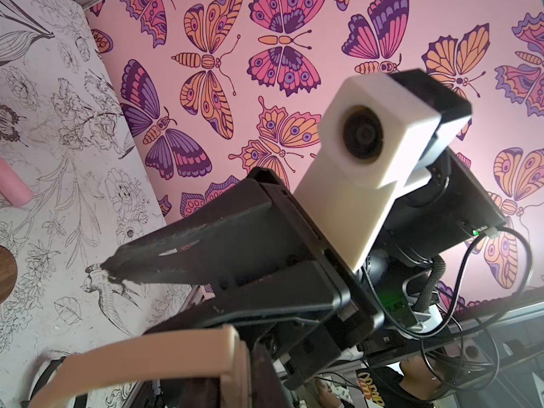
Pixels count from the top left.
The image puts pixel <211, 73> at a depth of 72.5 centimetres.
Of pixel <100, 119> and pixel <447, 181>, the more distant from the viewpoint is pixel <100, 119>.
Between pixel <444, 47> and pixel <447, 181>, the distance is 65.1 centimetres.
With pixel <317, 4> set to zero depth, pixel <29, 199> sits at -34.1 centimetres.
